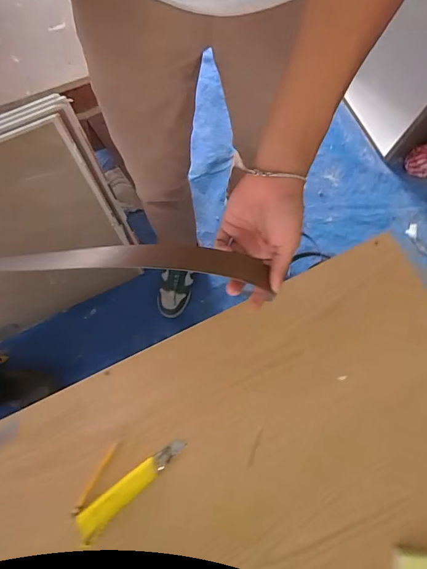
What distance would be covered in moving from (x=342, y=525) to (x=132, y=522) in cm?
29.1

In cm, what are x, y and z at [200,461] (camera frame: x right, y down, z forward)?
(-1.9, 25.3, 52.9)

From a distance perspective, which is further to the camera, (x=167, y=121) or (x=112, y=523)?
(x=167, y=121)

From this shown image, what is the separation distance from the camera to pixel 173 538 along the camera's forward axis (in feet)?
1.627

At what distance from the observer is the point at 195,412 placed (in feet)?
1.784

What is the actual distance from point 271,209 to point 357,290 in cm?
29.3

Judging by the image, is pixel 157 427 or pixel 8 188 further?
pixel 8 188

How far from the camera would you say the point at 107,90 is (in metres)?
0.555

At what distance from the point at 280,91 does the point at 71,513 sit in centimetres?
58.7

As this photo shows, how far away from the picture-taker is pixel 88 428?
1.753ft

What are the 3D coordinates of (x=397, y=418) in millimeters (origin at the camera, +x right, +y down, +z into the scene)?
(272, 199, 546)

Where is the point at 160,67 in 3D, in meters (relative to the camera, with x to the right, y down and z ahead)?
(-0.074, -0.302, 0.515)

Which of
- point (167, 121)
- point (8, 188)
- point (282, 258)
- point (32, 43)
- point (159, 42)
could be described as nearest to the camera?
point (282, 258)

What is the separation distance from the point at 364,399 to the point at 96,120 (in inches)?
35.32

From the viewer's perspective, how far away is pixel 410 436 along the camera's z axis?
0.540 meters

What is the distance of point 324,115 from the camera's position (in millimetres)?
346

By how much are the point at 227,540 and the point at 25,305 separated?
892mm

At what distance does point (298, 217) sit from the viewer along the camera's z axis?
1.217 feet

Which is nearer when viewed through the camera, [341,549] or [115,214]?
[341,549]

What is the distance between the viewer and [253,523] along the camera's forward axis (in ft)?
1.677

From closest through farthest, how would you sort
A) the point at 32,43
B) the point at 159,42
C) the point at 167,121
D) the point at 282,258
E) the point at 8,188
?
the point at 282,258
the point at 159,42
the point at 167,121
the point at 8,188
the point at 32,43

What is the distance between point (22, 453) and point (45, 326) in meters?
0.706

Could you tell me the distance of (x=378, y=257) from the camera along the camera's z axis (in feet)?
1.981
